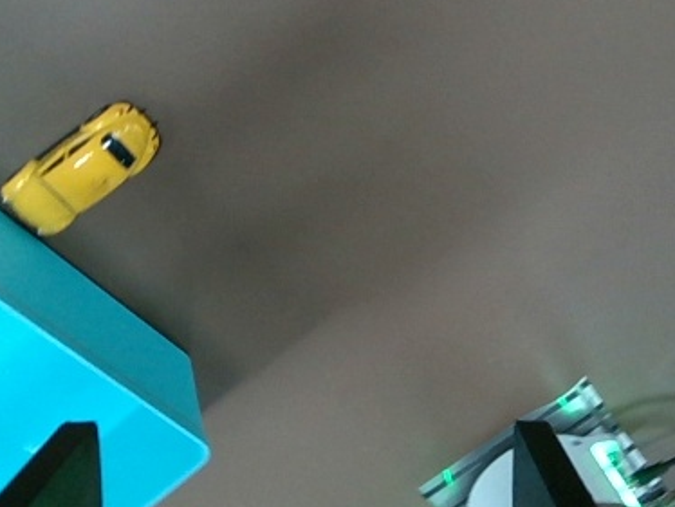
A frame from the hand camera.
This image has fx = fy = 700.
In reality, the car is 46 mm wide.
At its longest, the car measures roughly 108 mm.
